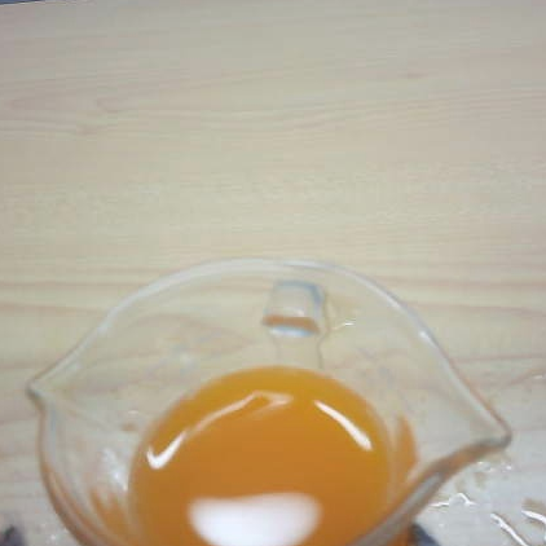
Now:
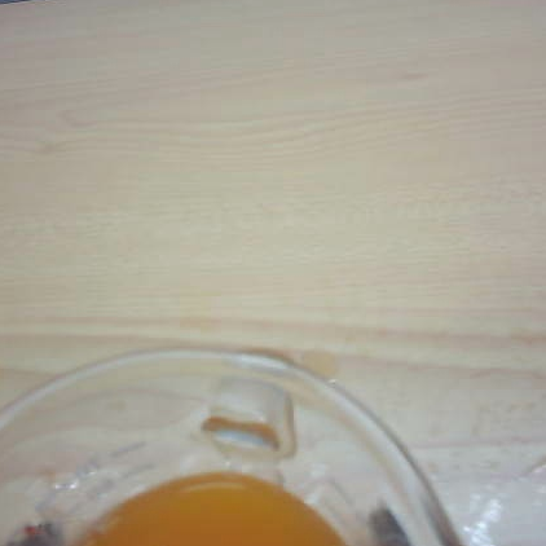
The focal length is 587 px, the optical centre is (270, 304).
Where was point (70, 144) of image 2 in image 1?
[107, 127]
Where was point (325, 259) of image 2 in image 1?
[344, 223]
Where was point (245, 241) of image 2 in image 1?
[273, 209]
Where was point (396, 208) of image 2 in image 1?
[403, 183]
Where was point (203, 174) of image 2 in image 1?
[231, 154]
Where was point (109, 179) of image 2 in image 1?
[146, 157]
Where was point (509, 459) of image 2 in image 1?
[501, 372]
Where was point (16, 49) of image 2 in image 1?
[45, 44]
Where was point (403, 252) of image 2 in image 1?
[410, 218]
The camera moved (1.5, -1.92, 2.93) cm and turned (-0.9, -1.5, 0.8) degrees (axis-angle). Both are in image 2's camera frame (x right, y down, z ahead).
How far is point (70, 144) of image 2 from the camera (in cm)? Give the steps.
Same point in image 1: (107, 127)
Lens distortion: small
Without the rotation = (107, 127) rotated by (0.9, 1.5, -0.8) degrees = (120, 120)
Parallax in x = 120 - 70 = 50 px
Pixels from centre = 120 - 270 = -150 px
Depth = (focal length × move right - pixels from centre × move ahead) / parallax = (587 × 1.5 - (-150) × 2.93) / 50 = (880.5 - (-439.5)) / 50 = 1320 / 50 = 26.4 cm
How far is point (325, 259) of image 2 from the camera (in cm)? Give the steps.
Same point in image 1: (344, 223)
Lens distortion: small
Without the rotation = (344, 223) rotated by (0.9, 1.5, -0.8) degrees = (359, 212)
Parallax in y = 212 - 259 = -47 px
Pixels from centre = 212 - 304 = -92 px
Depth = (focal length × move down - pixels from centre × move ahead) / parallax = (587 × (-1.92) - (-92) × 2.93) / (-47) = (-1127.04 - (-269.56)) / (-47) = -857.48 / (-47) = 18.2 cm
